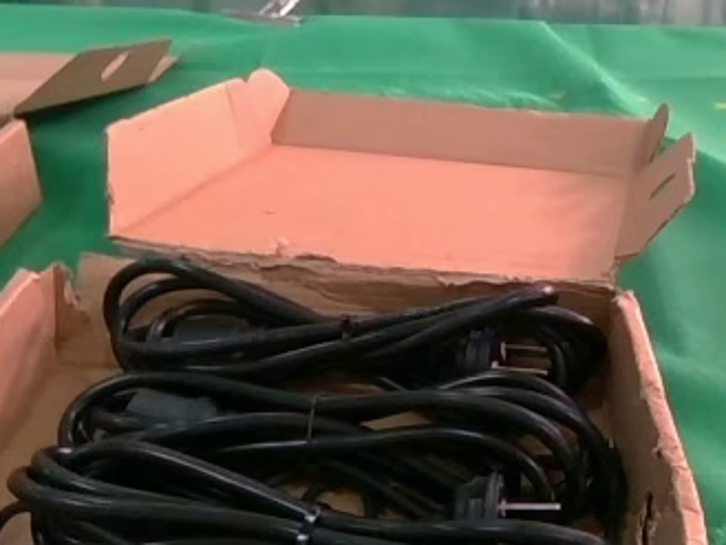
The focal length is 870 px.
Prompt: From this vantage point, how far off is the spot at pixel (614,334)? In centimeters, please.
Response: I'd say 31.8 centimeters.

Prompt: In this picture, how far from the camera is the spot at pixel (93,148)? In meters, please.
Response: It's roughly 0.547 meters from the lens.

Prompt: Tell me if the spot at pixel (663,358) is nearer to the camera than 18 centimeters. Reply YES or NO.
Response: NO

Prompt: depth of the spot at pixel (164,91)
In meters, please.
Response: Close to 0.623 meters.

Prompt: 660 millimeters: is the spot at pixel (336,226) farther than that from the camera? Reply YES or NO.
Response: NO

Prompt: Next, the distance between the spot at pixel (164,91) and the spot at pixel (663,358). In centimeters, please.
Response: I'd say 40.9 centimeters.

